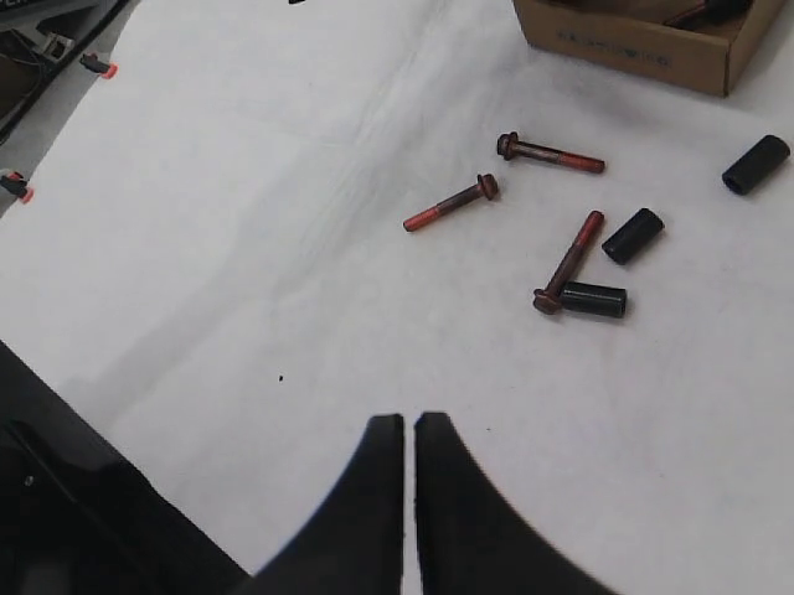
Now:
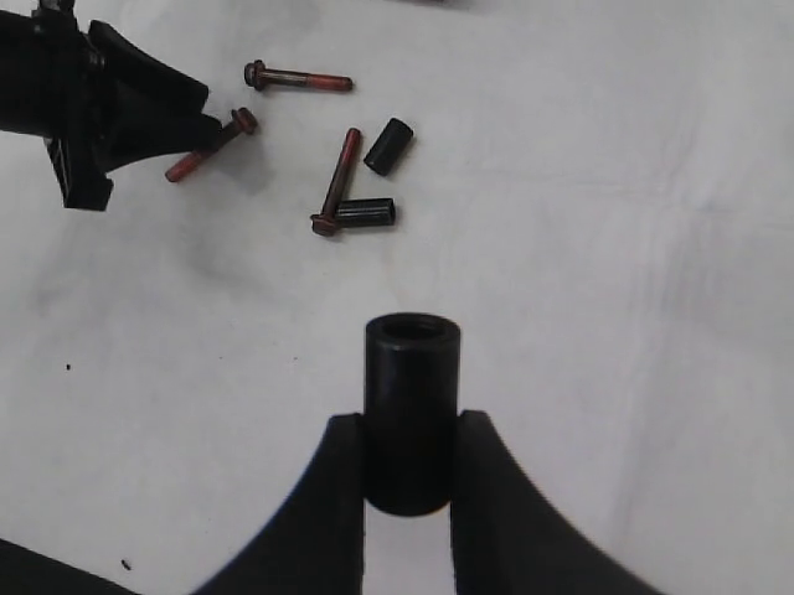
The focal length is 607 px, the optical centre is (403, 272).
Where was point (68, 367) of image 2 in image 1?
[281, 378]
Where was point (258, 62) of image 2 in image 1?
[513, 134]
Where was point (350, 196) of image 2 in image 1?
[579, 278]
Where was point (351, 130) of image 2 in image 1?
[594, 213]
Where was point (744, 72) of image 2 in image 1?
out of view
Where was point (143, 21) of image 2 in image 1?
[415, 85]
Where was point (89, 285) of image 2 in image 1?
[316, 310]
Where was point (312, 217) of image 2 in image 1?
[535, 292]
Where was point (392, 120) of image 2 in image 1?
[643, 210]
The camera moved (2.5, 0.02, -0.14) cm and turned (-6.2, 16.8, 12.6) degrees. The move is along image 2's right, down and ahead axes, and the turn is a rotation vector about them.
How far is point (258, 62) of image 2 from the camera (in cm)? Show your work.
Same point in image 1: (513, 134)
Lens distortion: small
With the camera's turn undone = (513, 134) rotated by (6.2, -16.8, -12.6) degrees = (294, 62)
Parallax in x = 294 - 258 = 36 px
Pixels from centre = 294 - 403 = -109 px
Depth = (focal length * move right - pixels from centre * move ahead) / parallax = (607 * 2.5 - (-109) * (-0.14)) / 36 = (1517.5 - 15.26) / 36 = 1502.24 / 36 = 41.7 cm
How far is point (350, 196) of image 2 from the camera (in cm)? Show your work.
Same point in image 1: (579, 278)
Lens distortion: small
With the camera's turn undone = (579, 278) rotated by (6.2, -16.8, -12.6) degrees = (388, 195)
Parallax in x = 388 - 350 = 38 px
Pixels from centre = 388 - 403 = -15 px
Depth = (focal length * move right - pixels from centre * move ahead) / parallax = (607 * 2.5 - (-15) * (-0.14)) / 38 = (1517.5 - 2.1) / 38 = 1515.4 / 38 = 39.9 cm
